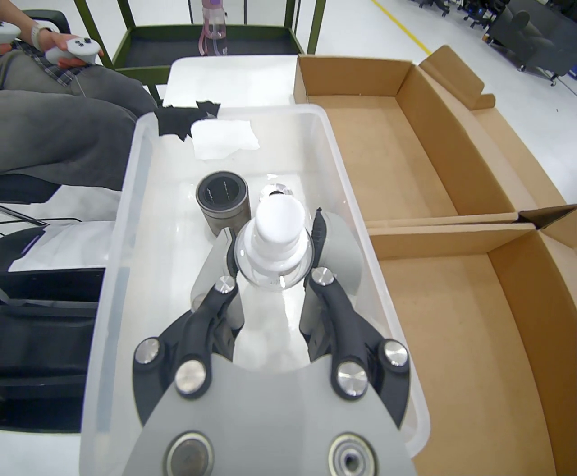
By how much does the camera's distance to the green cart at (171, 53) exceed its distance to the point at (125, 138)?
About 31.3 centimeters

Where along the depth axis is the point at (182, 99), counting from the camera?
About 38.5 centimeters

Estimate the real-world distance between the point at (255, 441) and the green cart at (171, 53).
About 109.7 centimeters

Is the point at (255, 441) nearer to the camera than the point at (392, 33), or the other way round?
The point at (255, 441)

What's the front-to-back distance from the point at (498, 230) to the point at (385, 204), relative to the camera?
About 8.9 centimeters

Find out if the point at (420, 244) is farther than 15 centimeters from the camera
Yes

